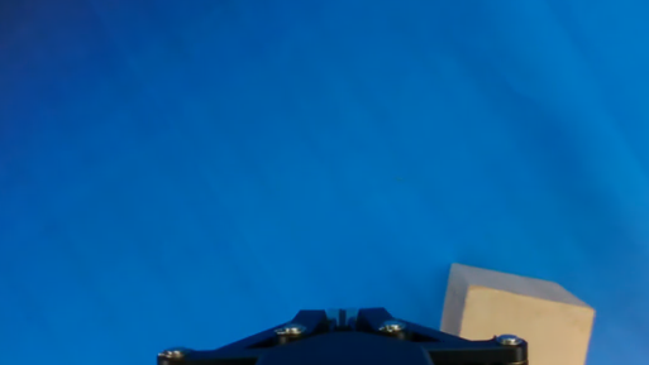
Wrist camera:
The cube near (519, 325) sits 26.4 centimeters from the camera.
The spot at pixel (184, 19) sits 33.6 centimeters from the camera.
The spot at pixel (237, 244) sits 33.8 centimeters from the camera.
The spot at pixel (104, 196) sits 34.5 centimeters from the camera.
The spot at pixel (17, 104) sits 34.8 centimeters from the camera.
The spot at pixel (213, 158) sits 33.7 centimeters from the camera.
